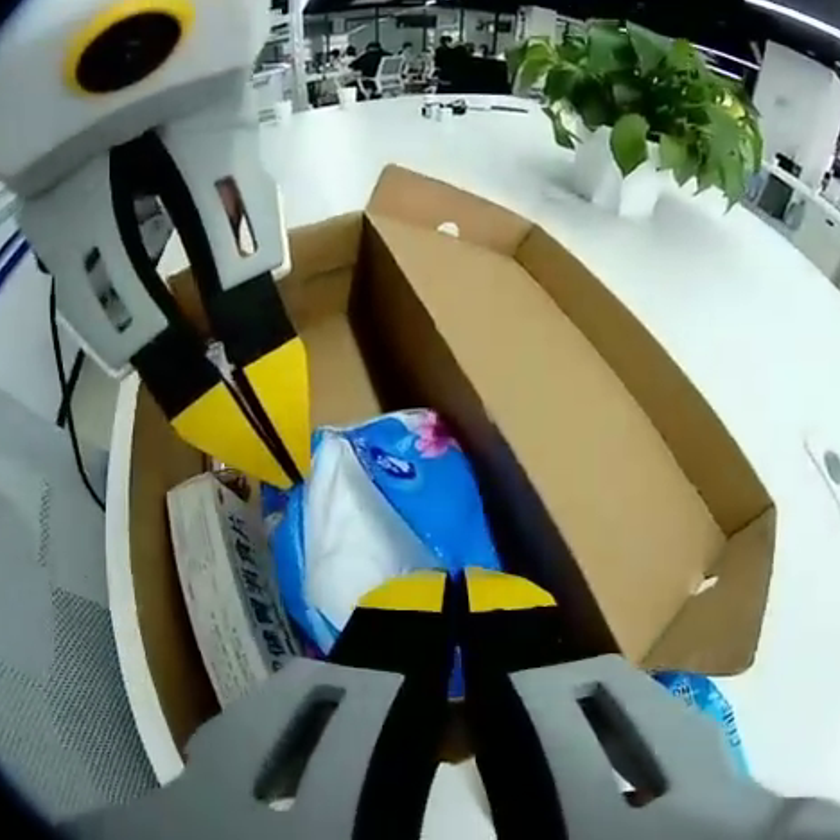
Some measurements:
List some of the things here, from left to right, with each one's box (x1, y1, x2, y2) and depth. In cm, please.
1. cardboard box: [131, 167, 775, 743], 15.1 cm
2. white small box: [167, 474, 302, 707], 10.8 cm
3. blue plastic package: [264, 409, 501, 655], 13.8 cm

